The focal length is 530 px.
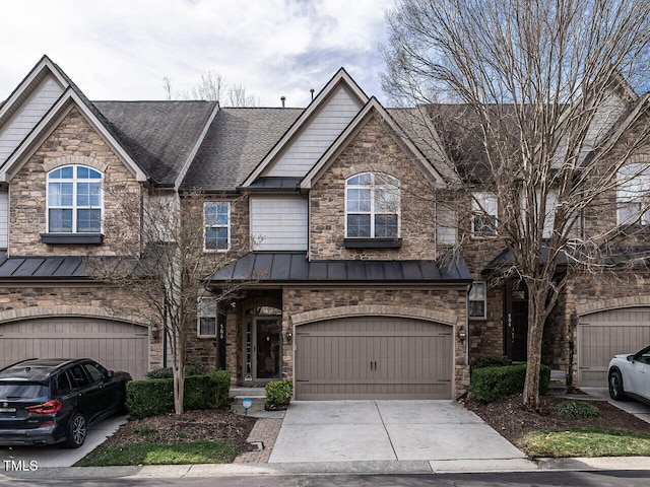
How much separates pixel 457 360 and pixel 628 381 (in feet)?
12.9

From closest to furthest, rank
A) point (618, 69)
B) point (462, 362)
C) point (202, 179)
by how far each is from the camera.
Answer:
point (618, 69) → point (462, 362) → point (202, 179)

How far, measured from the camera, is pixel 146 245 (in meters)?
12.2

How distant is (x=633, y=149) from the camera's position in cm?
1092

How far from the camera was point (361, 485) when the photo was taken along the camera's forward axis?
810 cm

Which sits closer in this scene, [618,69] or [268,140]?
[618,69]

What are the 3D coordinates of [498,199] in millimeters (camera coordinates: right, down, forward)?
(3772, -962, 11586)

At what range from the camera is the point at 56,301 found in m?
14.1

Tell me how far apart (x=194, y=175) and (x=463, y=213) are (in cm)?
866

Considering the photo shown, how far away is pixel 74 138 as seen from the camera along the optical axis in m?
15.1

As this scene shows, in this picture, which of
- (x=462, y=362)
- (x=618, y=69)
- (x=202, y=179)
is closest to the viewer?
(x=618, y=69)

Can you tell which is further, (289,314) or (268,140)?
(268,140)

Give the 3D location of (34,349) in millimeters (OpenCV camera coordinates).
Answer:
(-7740, 2823, 14148)

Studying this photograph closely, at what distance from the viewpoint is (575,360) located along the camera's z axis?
564 inches

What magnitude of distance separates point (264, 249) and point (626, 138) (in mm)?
10385

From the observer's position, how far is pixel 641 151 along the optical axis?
1499cm

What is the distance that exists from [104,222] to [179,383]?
16.2ft

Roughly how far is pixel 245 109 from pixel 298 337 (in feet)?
35.8

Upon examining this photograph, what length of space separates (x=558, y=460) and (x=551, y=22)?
28.1 feet

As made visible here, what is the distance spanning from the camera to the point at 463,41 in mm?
11961

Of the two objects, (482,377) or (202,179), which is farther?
(202,179)

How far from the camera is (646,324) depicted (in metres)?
14.4

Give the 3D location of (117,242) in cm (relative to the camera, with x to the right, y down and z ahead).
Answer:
(-519, -1, 1329)
